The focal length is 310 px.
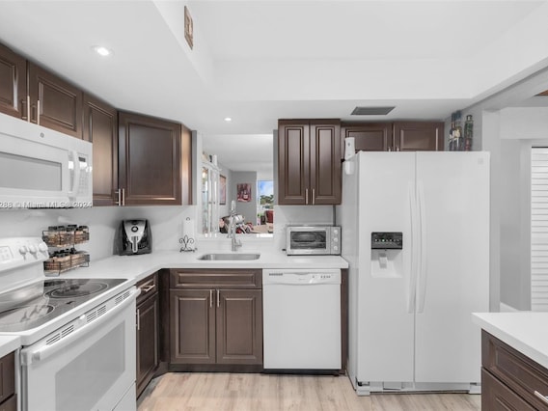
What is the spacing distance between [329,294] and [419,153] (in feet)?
4.04

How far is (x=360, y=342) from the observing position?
87.9 inches

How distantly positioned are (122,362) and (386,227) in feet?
6.06

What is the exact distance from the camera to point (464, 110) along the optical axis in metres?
2.53

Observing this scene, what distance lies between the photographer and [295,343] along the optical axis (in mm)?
2430

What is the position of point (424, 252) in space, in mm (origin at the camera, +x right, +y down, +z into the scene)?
(1050, 325, 2171)

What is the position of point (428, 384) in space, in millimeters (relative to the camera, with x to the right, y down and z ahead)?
(1117, 1289, 2251)

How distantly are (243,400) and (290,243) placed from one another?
1244 mm

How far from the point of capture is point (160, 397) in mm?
2207

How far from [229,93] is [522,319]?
2133mm

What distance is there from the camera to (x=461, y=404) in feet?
6.98

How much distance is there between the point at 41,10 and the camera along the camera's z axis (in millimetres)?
1252

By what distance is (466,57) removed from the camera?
2.27m

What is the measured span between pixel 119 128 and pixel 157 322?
1.55m

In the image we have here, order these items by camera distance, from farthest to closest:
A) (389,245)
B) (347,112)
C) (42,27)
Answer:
(347,112), (389,245), (42,27)

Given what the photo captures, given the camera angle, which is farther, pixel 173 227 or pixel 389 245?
pixel 173 227

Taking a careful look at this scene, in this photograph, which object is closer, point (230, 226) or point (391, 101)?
point (391, 101)

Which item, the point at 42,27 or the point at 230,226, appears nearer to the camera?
the point at 42,27

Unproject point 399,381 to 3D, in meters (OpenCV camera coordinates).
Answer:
(0.90, 1.25, 2.22)

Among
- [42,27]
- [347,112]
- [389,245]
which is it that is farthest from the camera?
[347,112]

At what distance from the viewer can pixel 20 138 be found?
1.39 m

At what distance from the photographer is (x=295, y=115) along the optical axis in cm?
267

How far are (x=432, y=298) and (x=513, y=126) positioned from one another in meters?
2.16
